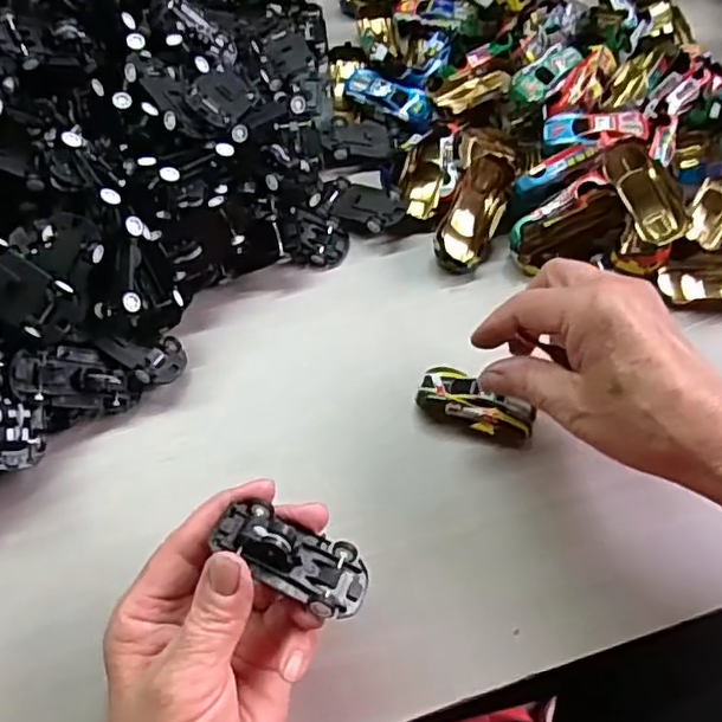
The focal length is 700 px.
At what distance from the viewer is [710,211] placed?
0.429 meters

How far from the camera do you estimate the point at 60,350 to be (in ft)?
1.169

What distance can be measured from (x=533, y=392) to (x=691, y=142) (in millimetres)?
250

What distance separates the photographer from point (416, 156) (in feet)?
1.498

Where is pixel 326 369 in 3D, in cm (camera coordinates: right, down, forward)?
(-1.9, 0.5, 38.9)

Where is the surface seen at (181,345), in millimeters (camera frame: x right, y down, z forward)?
(-100, -9, 390)

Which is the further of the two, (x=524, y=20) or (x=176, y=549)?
(x=524, y=20)

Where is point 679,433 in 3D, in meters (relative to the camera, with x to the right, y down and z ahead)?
(0.125, 0.029, 0.273)

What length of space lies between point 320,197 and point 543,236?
0.457 feet

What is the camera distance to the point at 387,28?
1.691ft

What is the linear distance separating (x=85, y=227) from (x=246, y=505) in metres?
0.165

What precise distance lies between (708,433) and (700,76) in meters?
0.302

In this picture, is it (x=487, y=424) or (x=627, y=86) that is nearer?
(x=487, y=424)

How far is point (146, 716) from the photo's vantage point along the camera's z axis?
252 millimetres

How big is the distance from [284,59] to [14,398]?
0.298m

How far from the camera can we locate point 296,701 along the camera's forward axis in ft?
1.014

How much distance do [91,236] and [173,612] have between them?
185mm

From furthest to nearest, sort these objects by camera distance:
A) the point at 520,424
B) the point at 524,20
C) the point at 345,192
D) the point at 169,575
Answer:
the point at 524,20 > the point at 345,192 > the point at 520,424 > the point at 169,575

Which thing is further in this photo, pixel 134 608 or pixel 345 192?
pixel 345 192

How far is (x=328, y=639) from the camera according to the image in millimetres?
334

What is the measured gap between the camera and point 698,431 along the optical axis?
0.887 feet

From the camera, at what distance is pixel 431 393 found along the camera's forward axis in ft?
1.203

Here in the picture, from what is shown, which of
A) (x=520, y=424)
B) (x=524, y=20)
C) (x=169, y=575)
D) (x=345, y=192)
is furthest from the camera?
(x=524, y=20)
